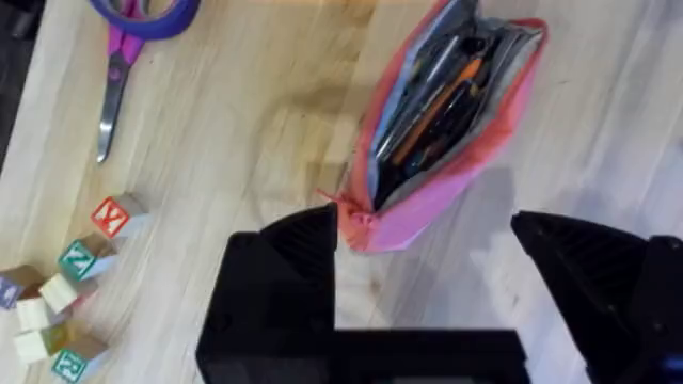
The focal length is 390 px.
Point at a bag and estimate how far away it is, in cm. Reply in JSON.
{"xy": [380, 228], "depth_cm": 28.6}
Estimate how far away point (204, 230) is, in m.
0.385
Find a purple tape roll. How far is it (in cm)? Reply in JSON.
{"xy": [153, 28], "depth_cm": 35.5}
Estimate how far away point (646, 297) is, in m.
0.139
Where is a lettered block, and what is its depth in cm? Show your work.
Location: (120, 214)
Opposite edges: (104, 200), (134, 230)
Apparent span = sqrt((134 - 104)^2 + (230 - 200)^2) = 42 px
Real span: about 3.9 cm
Distance from the camera = focal length * real span / apparent span = 390 * 3.9 / 42 = 36.2 cm
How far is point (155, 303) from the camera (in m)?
0.393
